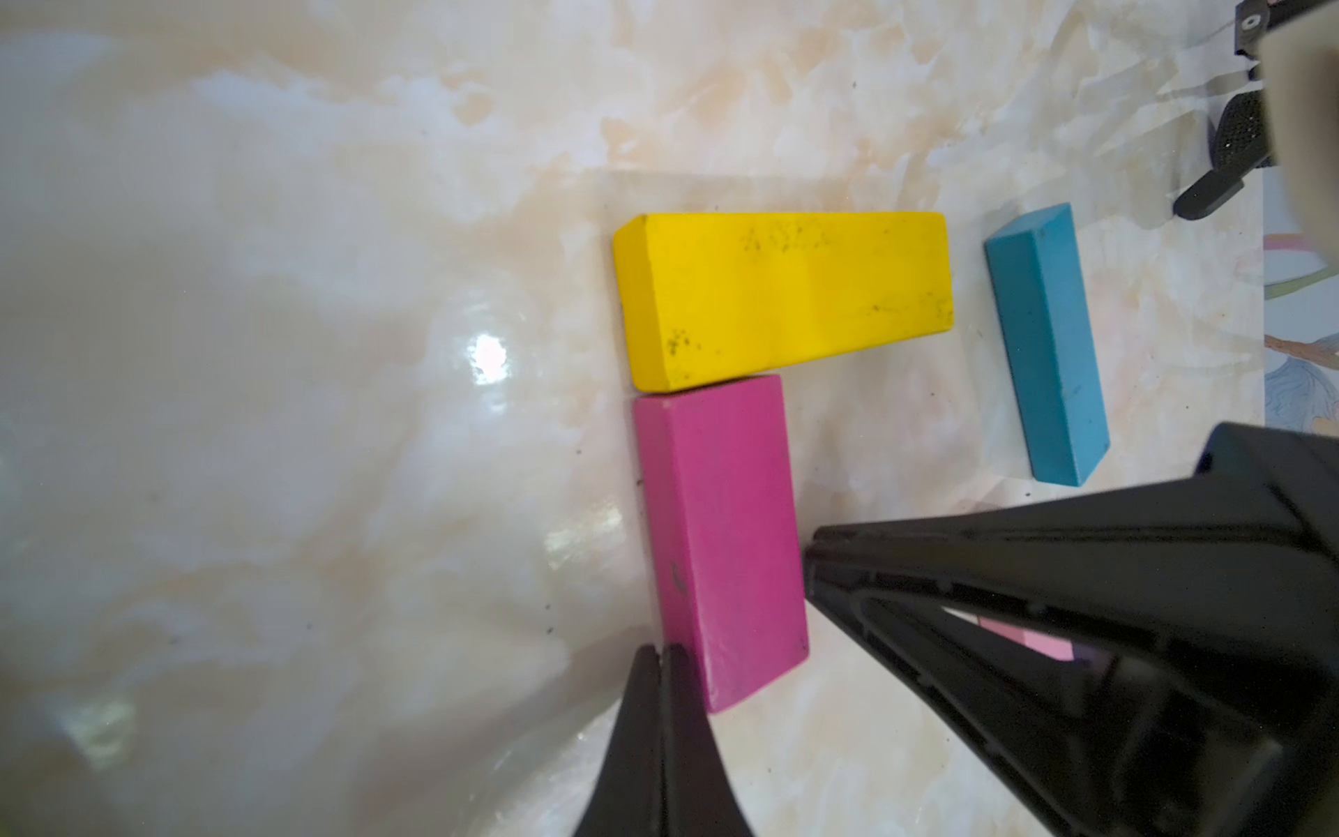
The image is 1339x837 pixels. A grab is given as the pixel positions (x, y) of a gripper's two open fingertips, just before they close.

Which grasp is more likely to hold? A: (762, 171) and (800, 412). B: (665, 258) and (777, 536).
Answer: A

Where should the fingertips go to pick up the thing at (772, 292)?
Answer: [[808, 416], [827, 167]]

